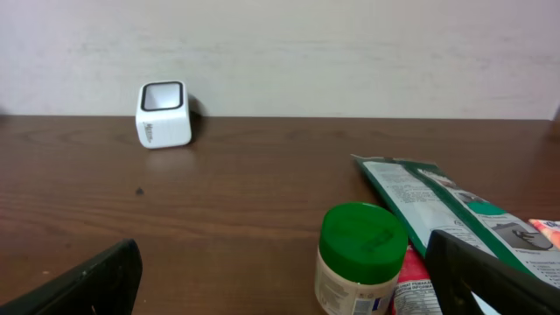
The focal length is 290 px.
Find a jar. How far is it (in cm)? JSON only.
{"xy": [362, 241], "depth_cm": 20.8}
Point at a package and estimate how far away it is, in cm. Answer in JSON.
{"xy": [432, 206], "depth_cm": 29.6}
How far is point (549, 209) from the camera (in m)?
0.359
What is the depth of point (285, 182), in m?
0.414
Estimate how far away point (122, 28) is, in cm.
53.6
